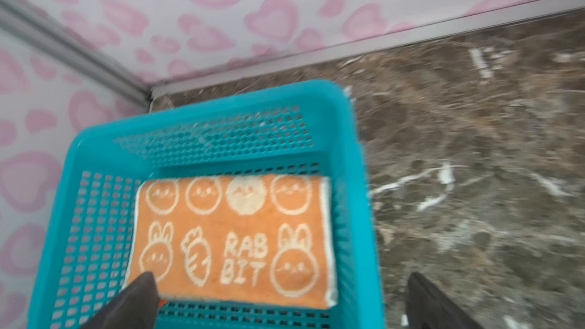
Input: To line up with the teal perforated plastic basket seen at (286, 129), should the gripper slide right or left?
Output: right
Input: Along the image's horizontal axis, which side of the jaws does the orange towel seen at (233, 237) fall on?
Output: left
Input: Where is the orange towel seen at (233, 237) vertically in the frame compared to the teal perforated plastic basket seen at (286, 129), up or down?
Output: down
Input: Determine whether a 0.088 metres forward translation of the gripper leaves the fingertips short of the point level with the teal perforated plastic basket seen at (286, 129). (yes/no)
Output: yes
